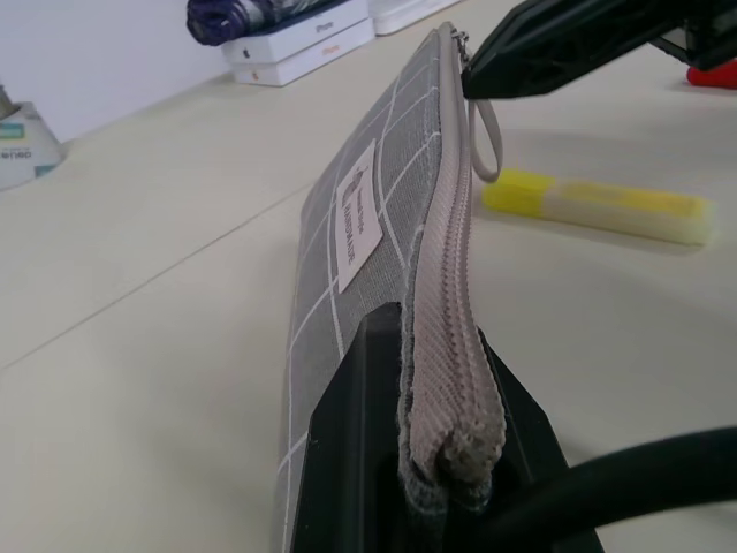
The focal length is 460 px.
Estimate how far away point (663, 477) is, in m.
0.04
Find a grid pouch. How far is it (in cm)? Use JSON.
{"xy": [379, 219], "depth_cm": 12.7}
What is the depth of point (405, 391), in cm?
6.3
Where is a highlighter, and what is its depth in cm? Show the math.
Location: (593, 210)
Opposite edges: (593, 229), (601, 184)
Span in pixels = √((601 - 593)² + (229 - 184)²) = 46 px
Real span ≈ 2.3 cm
Distance = focal length × real span / span in pixels = 460 × 2.3 / 46 = 23.0 cm
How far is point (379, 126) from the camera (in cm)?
16.4
